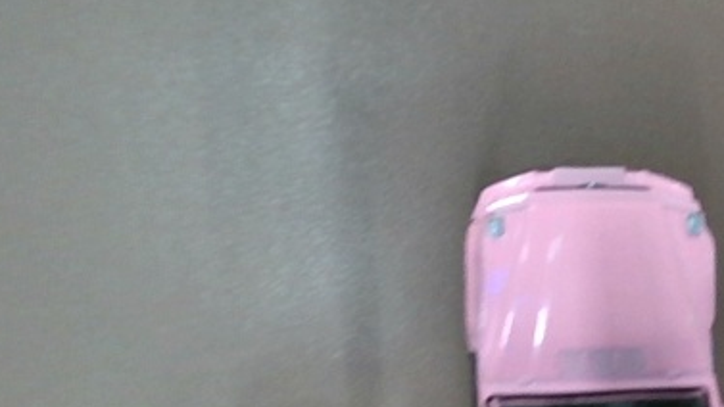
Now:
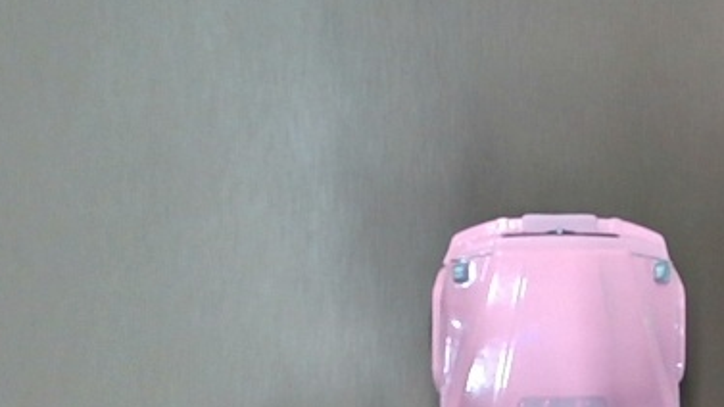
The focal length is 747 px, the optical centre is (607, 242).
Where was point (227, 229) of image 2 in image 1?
[253, 365]
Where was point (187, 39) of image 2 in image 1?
[209, 178]
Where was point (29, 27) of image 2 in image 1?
[53, 170]
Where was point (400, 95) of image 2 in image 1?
[421, 230]
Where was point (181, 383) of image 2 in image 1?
out of view
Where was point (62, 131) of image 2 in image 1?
[88, 273]
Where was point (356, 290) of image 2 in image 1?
out of view
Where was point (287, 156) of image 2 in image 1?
[310, 293]
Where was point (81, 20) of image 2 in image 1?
[104, 161]
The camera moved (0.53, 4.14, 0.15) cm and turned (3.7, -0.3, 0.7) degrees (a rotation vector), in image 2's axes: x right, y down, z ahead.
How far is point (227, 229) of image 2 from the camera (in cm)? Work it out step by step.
In image 1: (253, 365)
Lens distortion: small
Without the rotation = (253, 365) rotated by (-3.7, 0.3, -0.7) degrees = (255, 419)
Disparity in y = 419 - 229 = 190 px
Pixels from centre = 419 - 242 = 177 px
Depth = (focal length × move down - pixels from centre × move ahead) / disparity = (747 × 4.14 - 177 × 0.15) / 190 = (3092.58 - 26.55) / 190 = 3066.03 / 190 = 16.1 cm
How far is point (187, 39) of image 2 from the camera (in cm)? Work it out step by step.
In image 1: (209, 178)
Lens distortion: small
Without the rotation = (209, 178) rotated by (-3.7, 0.3, -0.7) degrees = (215, 231)
Disparity in y = 231 - 39 = 192 px
Pixels from centre = 231 - 242 = -11 px
Depth = (focal length × move down - pixels from centre × move ahead) / disparity = (747 × 4.14 - (-11) × 0.15) / 192 = (3092.58 - (-1.65)) / 192 = 3094.23 / 192 = 16.1 cm
